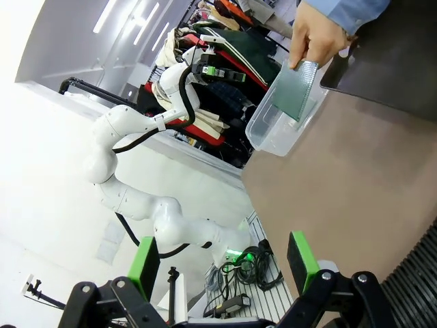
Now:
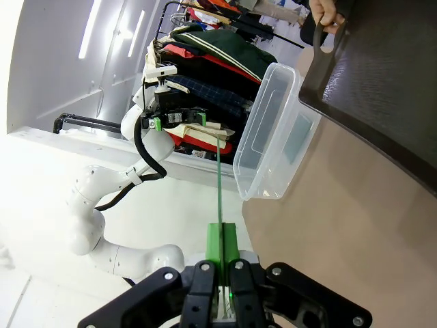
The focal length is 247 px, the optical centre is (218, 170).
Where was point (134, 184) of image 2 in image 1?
[157, 130]
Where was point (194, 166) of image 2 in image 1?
[184, 151]
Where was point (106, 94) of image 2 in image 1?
[106, 74]
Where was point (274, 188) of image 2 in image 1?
[281, 146]
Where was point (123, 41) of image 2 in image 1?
[134, 27]
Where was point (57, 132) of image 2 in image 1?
[62, 93]
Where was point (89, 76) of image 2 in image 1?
[96, 52]
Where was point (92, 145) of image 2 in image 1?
[94, 111]
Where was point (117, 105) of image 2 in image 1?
[113, 87]
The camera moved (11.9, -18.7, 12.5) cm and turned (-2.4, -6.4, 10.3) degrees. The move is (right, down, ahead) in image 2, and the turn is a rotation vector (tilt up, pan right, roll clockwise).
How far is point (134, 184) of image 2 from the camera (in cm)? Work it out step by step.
In image 1: (157, 130)
Lens distortion: small
With the camera's turn undone = (157, 130) rotated by (2.4, 6.4, -10.3) degrees = (178, 129)
Disparity in y = 129 − 184 = -55 px
Pixels from centre = 129 − 170 = -41 px
Depth = (focal length × move down − pixels from centre × move ahead) ÷ disparity = (247 × (-18.7) − (-41) × 12.5) ÷ (-55) = (-4618.9 − (-512.5)) ÷ (-55) = -4106.4 ÷ (-55) = 74.7 cm
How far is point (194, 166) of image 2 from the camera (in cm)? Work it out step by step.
In image 1: (184, 151)
Lens distortion: small
With the camera's turn undone = (184, 151) rotated by (2.4, 6.4, -10.3) degrees = (208, 145)
Disparity in y = 145 − 166 = -21 px
Pixels from centre = 145 − 170 = -25 px
Depth = (focal length × move down − pixels from centre × move ahead) ÷ disparity = (247 × (-18.7) − (-25) × 12.5) ÷ (-21) = (-4618.9 − (-312.5)) ÷ (-21) = -4306.4 ÷ (-21) = 205.1 cm
